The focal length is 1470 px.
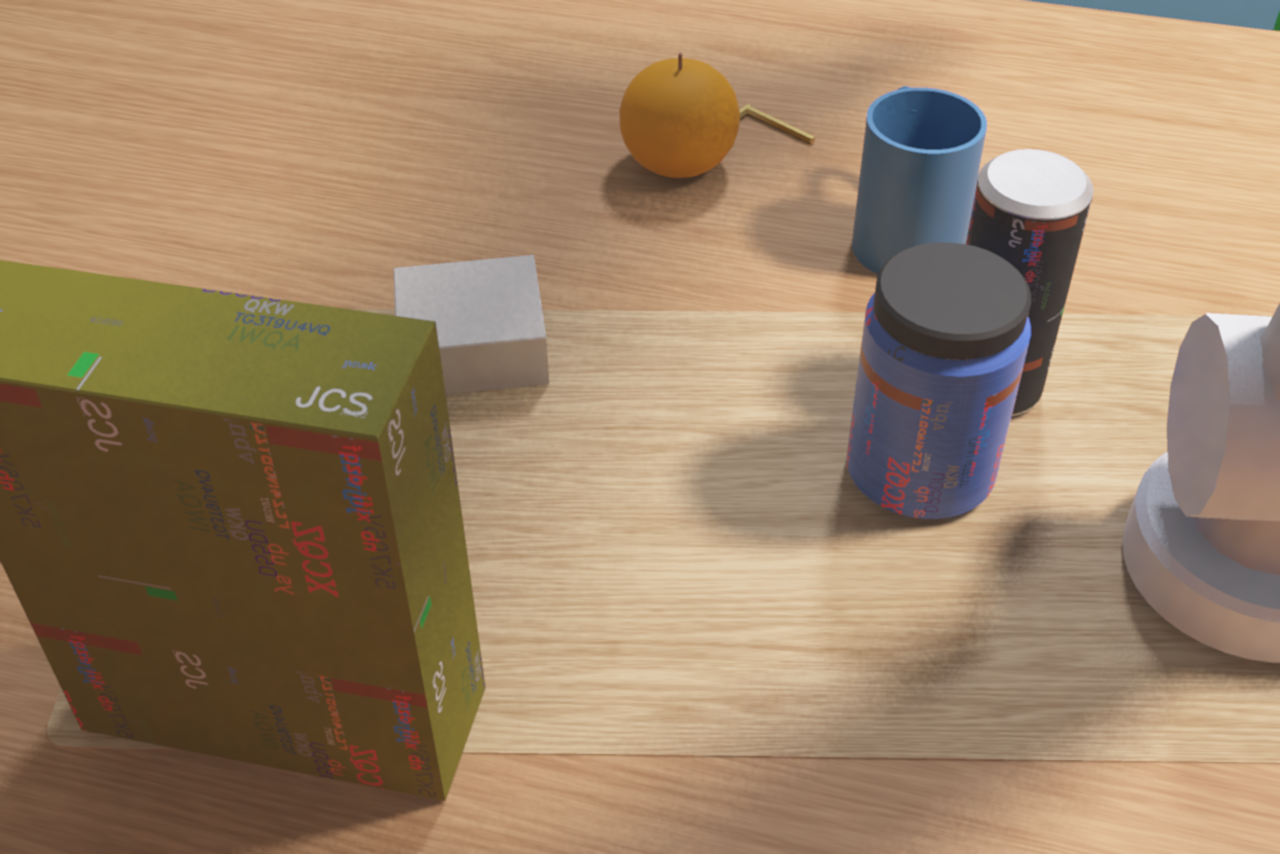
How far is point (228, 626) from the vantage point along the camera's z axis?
54.9 centimetres

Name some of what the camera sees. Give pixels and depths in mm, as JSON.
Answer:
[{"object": "box", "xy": [239, 524], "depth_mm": 503}, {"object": "mug", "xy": [914, 179], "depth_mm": 796}]

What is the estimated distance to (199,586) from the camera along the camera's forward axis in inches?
21.04

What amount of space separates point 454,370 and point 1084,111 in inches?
18.63

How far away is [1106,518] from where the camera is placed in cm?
71.3

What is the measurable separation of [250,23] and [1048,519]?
0.678 metres

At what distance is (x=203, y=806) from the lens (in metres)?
0.605

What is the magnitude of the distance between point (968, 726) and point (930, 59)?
54.7cm

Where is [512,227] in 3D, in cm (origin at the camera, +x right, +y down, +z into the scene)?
(-7.6, -12.0, 88.4)

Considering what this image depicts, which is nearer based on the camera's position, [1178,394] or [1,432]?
[1,432]

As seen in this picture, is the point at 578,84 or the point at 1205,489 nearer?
the point at 1205,489

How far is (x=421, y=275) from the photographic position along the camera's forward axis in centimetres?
79.7

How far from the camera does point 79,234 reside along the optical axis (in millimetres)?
882

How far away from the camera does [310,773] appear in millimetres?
613

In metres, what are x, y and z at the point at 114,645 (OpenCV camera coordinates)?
(-0.205, 0.085, 0.576)

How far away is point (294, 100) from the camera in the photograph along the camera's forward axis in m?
0.985

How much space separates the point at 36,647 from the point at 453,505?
0.241 meters

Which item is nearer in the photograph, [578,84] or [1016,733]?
[1016,733]
